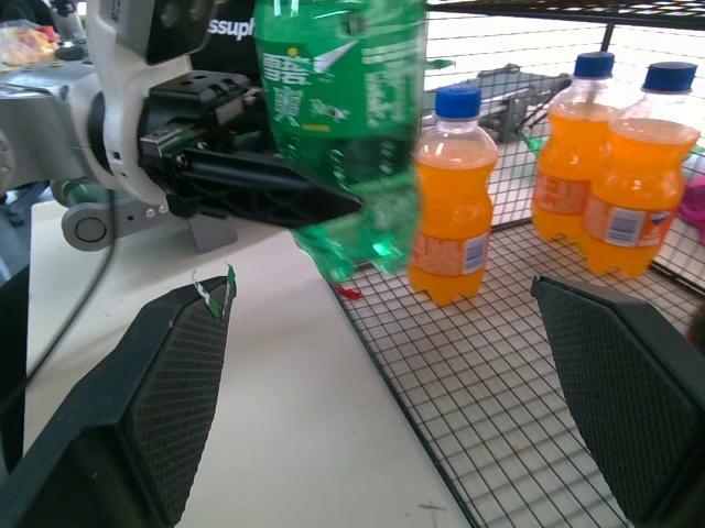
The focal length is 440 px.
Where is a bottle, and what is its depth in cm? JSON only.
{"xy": [456, 153], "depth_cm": 28.2}
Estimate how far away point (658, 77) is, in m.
0.283
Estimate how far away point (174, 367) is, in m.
0.067
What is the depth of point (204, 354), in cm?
7.9
